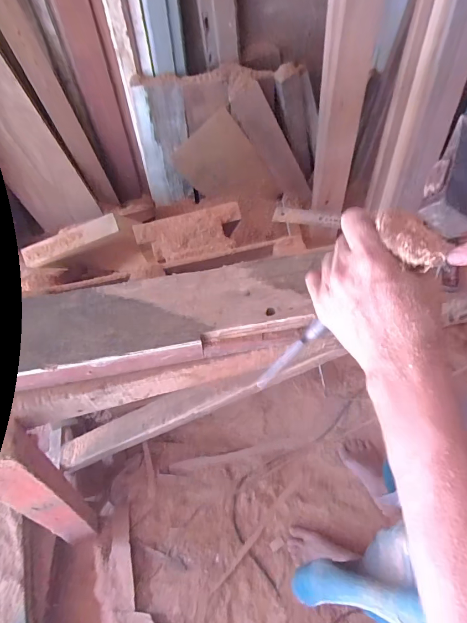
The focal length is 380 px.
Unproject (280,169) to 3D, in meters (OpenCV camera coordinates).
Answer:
(0.185, -0.556, 1.488)

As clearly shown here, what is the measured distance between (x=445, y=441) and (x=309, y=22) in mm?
1486

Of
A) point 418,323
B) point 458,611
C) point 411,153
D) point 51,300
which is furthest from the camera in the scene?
point 411,153

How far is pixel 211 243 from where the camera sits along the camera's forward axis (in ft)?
2.174

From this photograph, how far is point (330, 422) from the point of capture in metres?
1.156

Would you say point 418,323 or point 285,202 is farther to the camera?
point 285,202

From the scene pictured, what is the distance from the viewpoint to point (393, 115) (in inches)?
52.72

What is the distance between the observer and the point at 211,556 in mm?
1013

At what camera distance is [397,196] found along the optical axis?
155.7 cm

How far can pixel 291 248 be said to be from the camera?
65.9cm

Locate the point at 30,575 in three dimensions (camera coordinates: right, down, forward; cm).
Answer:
(-47.7, 62.0, 89.3)

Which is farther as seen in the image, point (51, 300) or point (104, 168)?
point (104, 168)

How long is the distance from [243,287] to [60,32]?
0.934 meters

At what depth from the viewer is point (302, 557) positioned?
972mm

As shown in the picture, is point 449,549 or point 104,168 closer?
point 449,549

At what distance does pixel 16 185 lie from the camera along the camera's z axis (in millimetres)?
1145

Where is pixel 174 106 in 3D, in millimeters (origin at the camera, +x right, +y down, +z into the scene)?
(-186, -643, 1191)

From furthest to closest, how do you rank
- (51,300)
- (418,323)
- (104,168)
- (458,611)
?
1. (104,168)
2. (51,300)
3. (418,323)
4. (458,611)

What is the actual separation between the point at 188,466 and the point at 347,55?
4.434ft

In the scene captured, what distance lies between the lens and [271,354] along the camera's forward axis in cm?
52.3

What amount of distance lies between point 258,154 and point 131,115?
482 millimetres

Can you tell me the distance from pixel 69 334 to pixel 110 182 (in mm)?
967

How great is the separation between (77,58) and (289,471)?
1.293 m
